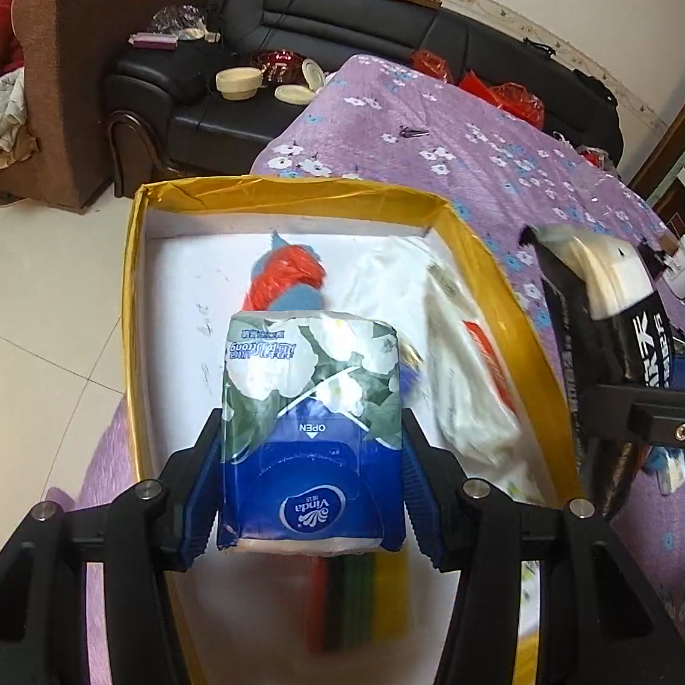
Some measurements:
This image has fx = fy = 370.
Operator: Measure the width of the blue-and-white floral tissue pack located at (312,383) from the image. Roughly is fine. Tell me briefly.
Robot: Approximately 5 cm.
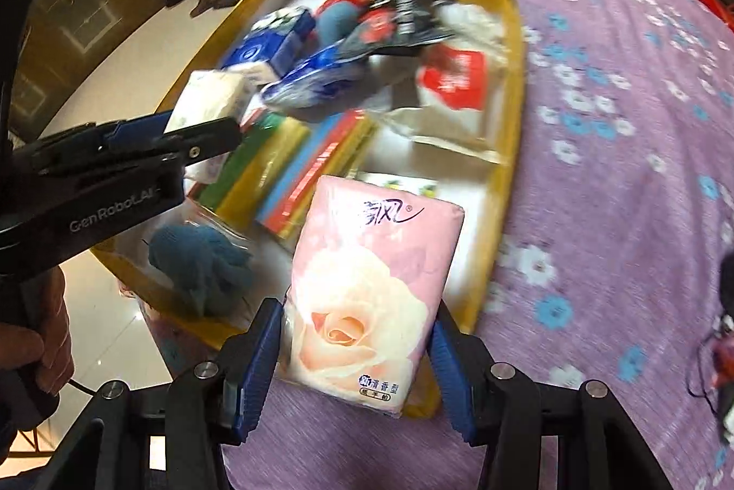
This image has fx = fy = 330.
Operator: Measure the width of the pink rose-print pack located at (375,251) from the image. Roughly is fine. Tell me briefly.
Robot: Approximately 5 cm.
